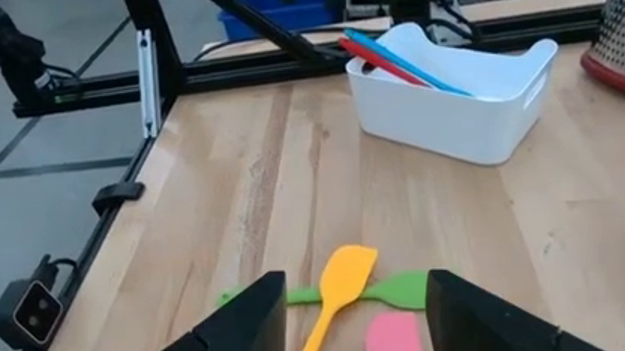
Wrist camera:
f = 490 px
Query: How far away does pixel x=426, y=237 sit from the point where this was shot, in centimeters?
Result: It's about 44.6 cm away.
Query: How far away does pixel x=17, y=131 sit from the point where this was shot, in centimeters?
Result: It's about 274.8 cm away.
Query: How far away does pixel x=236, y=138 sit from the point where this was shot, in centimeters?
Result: It's about 63.8 cm away.
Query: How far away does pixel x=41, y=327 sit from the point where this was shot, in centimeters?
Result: It's about 41.4 cm away.
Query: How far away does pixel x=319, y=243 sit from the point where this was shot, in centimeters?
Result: It's about 46.3 cm away.
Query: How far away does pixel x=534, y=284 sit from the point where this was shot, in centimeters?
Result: It's about 38.7 cm away.
